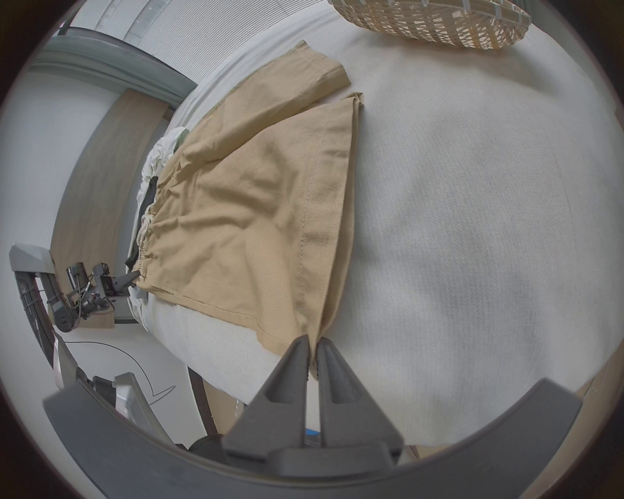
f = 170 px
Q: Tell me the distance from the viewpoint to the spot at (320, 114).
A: 10.8 cm.
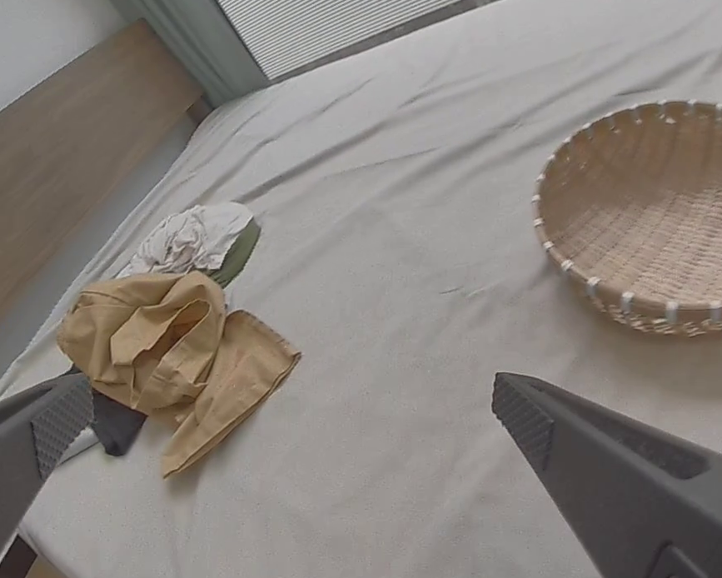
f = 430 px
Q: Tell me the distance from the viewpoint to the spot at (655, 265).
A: 41.1 cm.
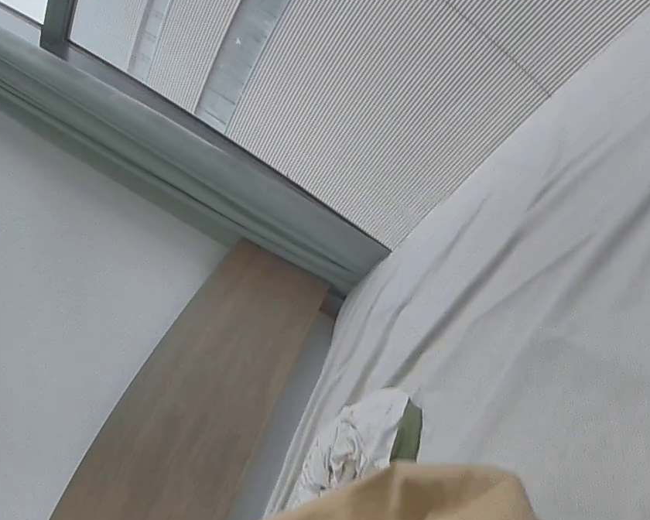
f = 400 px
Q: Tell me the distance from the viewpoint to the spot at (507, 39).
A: 101.7 cm.
